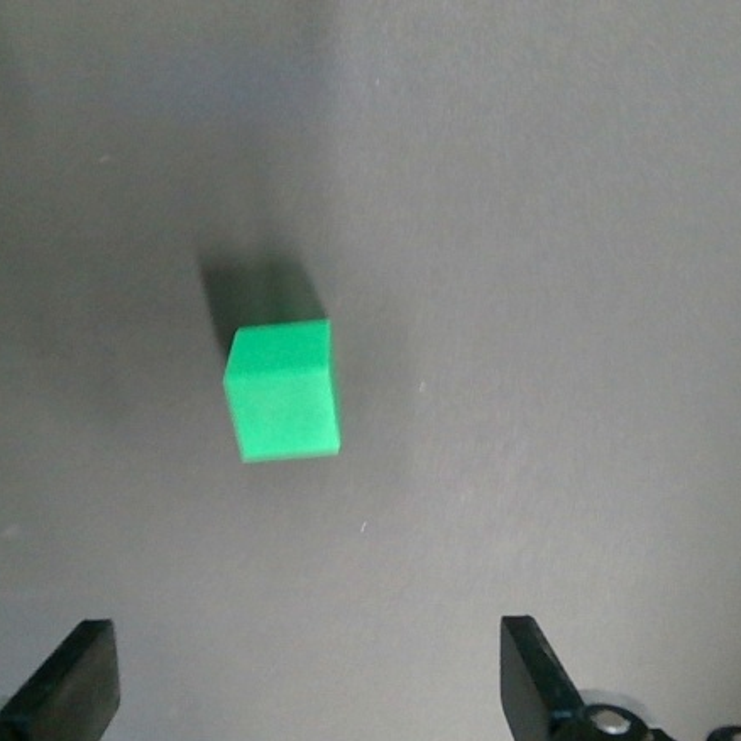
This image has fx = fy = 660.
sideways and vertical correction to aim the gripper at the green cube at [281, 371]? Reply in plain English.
13 millimetres left and 71 millimetres up to line up with the green cube at [281, 371].

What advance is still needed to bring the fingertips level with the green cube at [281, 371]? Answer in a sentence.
That'd be 60 millimetres.

